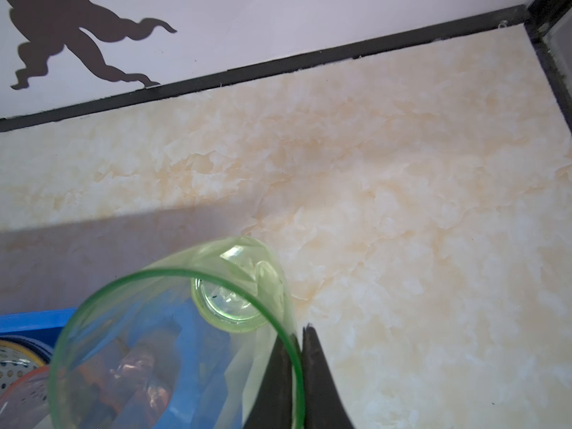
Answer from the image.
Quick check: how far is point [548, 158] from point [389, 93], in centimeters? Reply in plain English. The distance separating point [548, 158] and point [389, 93] is roughly 18.5 centimeters.
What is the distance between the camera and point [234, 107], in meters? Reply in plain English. In this image, the depth of point [234, 107] is roughly 0.319 meters.
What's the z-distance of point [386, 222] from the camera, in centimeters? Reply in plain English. The distance from the camera to point [386, 222] is 26.3 centimeters.
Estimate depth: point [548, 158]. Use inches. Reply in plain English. The distance between the lens and point [548, 158] is 9.8 inches.
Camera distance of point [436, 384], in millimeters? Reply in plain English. The depth of point [436, 384] is 230 millimeters.
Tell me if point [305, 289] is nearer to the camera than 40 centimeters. Yes.
